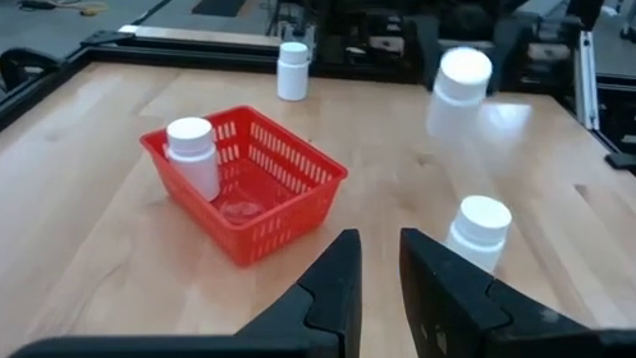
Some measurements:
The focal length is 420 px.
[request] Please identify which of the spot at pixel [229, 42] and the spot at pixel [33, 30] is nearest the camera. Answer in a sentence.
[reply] In the depth comparison of the spot at pixel [229, 42] and the spot at pixel [33, 30], the closer one is the spot at pixel [229, 42].
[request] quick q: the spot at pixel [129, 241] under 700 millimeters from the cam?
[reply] yes
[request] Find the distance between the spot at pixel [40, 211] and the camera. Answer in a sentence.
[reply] From the viewpoint of this photo, the spot at pixel [40, 211] is 370 millimeters away.
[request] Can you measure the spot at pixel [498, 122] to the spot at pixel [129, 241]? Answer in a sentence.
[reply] A string stretched from the spot at pixel [498, 122] to the spot at pixel [129, 241] would measure 473 millimeters.
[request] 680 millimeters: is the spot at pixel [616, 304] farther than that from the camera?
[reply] no
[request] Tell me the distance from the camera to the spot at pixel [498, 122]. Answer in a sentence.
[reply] From the viewpoint of this photo, the spot at pixel [498, 122] is 558 millimeters away.
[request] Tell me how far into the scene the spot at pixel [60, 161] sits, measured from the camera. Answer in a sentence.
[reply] From the viewpoint of this photo, the spot at pixel [60, 161] is 430 millimeters away.
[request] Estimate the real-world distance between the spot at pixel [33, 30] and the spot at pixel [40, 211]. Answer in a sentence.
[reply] A straight line from the spot at pixel [33, 30] to the spot at pixel [40, 211] would be 3270 millimeters long.
